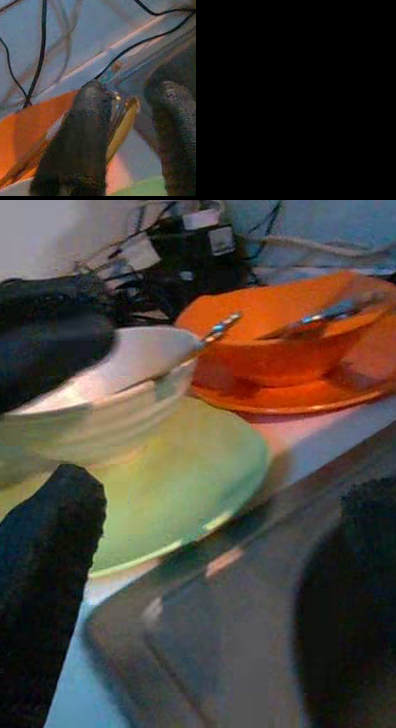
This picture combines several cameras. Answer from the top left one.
- please estimate depth for the point at [118, 75]
- roughly 485 mm
- Which has the lower depth value, the point at [112, 7] or the point at [94, 175]?
- the point at [94, 175]
- Estimate the distance between the camera and the point at [85, 51].
- roughly 521 mm
- How far away does the point at [117, 57] sit from the point where this was shot?
- roughly 531 mm
